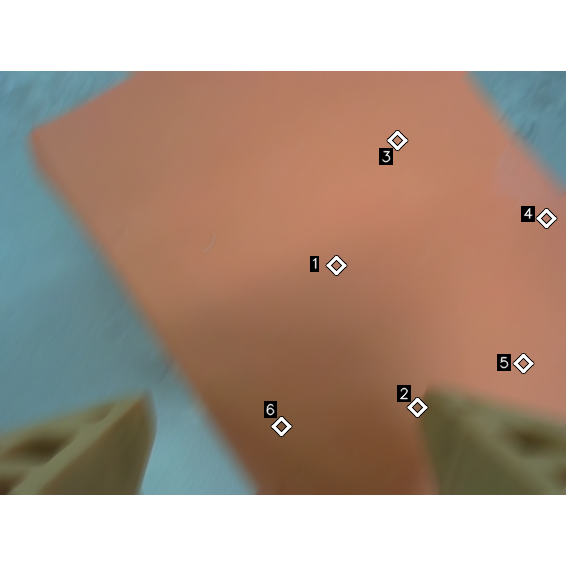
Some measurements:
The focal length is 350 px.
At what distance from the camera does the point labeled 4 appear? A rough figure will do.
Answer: Looking through the camera, the point labeled 4 is about 12 cm away.
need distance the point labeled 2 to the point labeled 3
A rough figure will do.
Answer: The real-world distance between the point labeled 2 and the point labeled 3 is approximately 9 cm.
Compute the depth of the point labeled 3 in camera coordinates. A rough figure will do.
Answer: The camera depth at the point labeled 3 is 12 cm.
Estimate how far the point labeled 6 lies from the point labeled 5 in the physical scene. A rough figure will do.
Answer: The distance from the point labeled 5 to the point labeled 6 is 8 cm.
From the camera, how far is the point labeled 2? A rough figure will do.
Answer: The picture puts the point labeled 2 at a depth of 11 cm.
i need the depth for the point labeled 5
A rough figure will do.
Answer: The point labeled 5 lies at roughly 11 cm from the camera.
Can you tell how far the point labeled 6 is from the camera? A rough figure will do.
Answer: The point labeled 6 sits 10 cm from the camera.
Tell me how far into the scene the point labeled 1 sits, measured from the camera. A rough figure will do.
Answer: The point labeled 1 is at a depth of 11 cm.
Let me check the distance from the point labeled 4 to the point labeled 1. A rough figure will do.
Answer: The real-world distance between the point labeled 4 and the point labeled 1 is approximately 8 cm.
